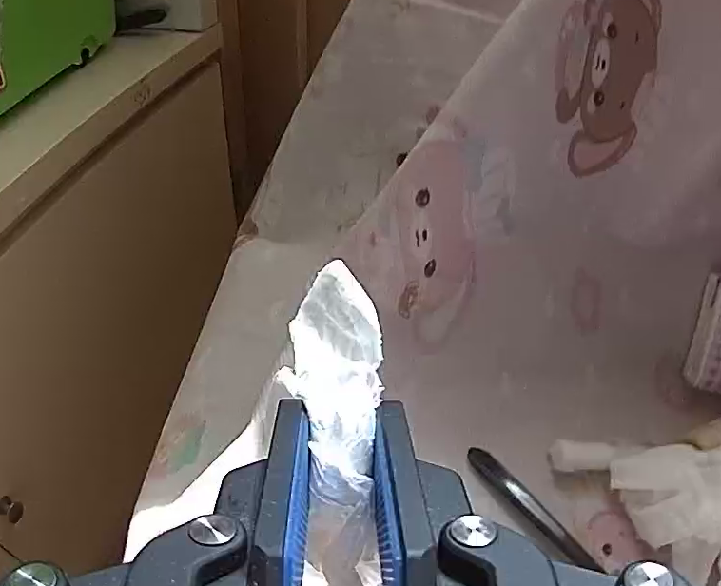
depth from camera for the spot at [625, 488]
20 centimetres
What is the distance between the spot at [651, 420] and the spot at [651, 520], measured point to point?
6 centimetres
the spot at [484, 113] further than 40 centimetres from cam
No
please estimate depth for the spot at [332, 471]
12 centimetres
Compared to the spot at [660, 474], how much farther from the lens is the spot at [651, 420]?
4 centimetres
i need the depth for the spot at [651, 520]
19 centimetres
